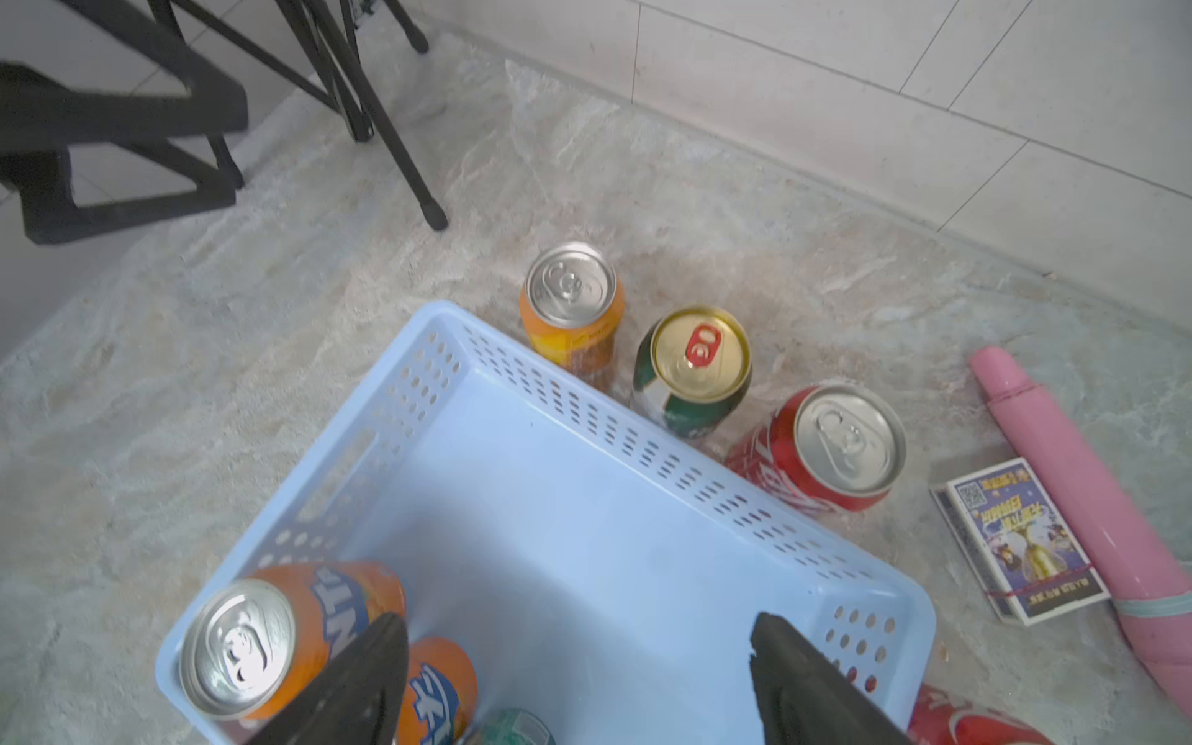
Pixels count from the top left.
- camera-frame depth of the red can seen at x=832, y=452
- 212 mm
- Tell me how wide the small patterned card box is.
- 65 mm
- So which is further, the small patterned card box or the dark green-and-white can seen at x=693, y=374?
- the small patterned card box
